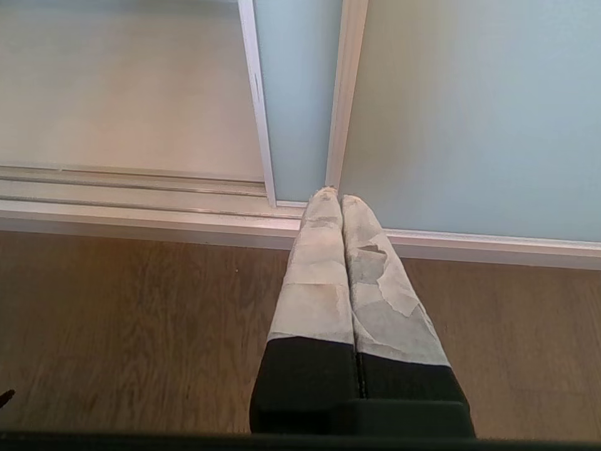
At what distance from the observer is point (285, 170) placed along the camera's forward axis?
0.608 metres

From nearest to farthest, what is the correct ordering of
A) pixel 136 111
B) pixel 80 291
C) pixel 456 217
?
pixel 456 217 < pixel 80 291 < pixel 136 111

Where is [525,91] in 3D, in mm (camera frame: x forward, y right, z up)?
(395, 222, 132)

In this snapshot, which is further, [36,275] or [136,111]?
[136,111]

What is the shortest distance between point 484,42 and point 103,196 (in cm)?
63.9

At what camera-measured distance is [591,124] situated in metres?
0.430

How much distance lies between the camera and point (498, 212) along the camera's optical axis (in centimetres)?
60.5

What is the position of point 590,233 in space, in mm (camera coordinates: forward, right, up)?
(642, 466, -13)

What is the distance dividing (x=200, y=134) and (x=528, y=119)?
55.9 cm

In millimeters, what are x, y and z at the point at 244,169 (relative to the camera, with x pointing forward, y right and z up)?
(743, -103, 103)

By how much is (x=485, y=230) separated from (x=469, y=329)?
17.4 centimetres

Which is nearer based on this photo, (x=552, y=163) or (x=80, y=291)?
(x=552, y=163)

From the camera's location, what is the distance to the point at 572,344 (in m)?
0.685

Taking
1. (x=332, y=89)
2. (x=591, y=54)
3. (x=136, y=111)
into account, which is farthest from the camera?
(x=136, y=111)

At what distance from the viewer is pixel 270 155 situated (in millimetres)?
574

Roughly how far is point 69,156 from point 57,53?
280 mm

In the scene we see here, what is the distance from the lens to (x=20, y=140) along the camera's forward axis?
761 mm

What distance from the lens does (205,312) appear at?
69.8cm

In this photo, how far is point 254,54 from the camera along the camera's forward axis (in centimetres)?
41.4

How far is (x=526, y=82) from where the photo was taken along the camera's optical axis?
0.387 metres

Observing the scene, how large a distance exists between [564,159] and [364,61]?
0.292 meters

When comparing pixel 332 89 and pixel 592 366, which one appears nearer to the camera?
pixel 332 89

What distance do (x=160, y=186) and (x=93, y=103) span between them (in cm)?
24.8
